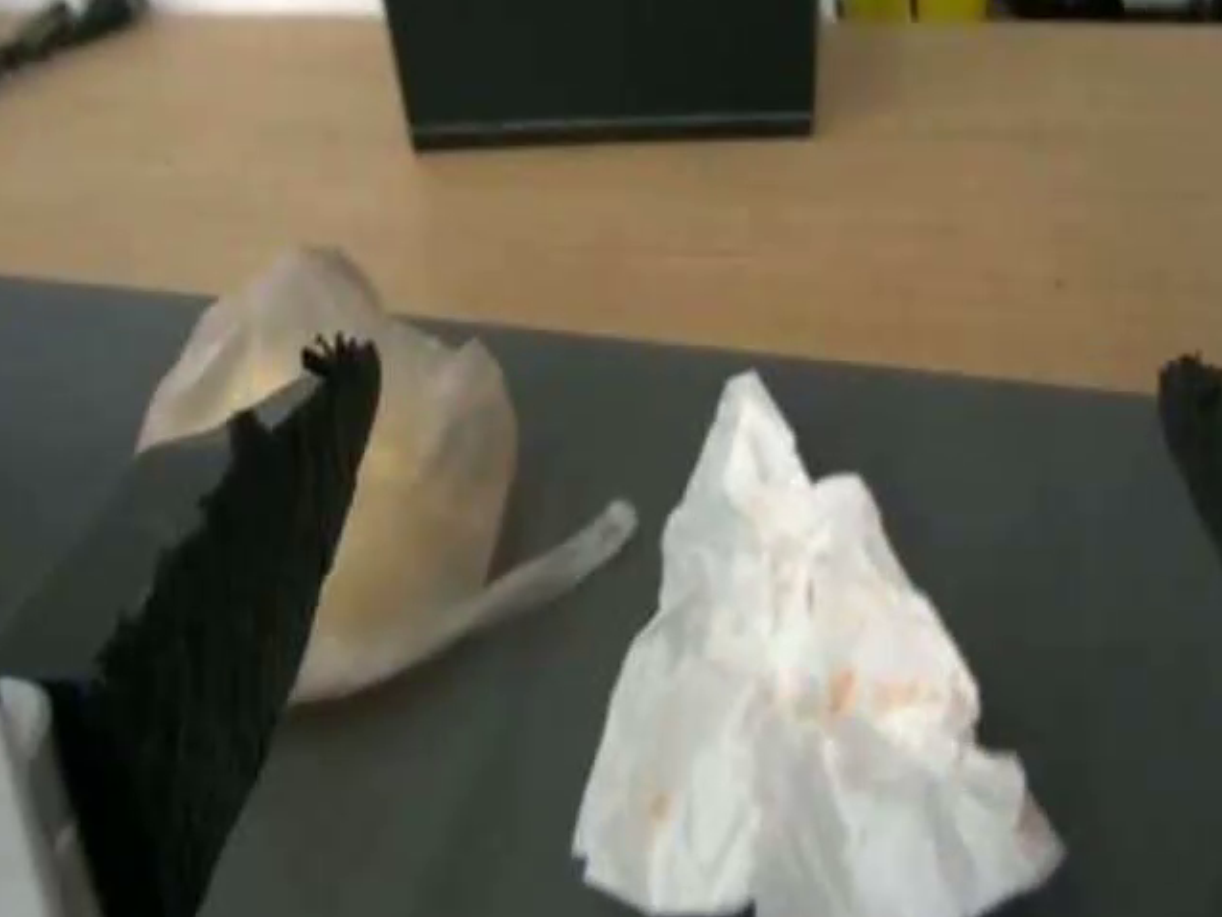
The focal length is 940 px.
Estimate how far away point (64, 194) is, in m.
0.476
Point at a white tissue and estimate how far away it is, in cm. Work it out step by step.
Pixel: (793, 766)
Edge pixels: (581, 805), (933, 609)
Span in pixels = sqrt((933 - 581)**2 + (805 - 609)**2) = 403 px
Actual span ~ 8.5 cm
Depth = focal length * actual span / span in pixels = 940 * 8.5 / 403 = 19.8 cm
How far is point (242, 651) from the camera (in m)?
0.089
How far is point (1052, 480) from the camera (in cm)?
27.0
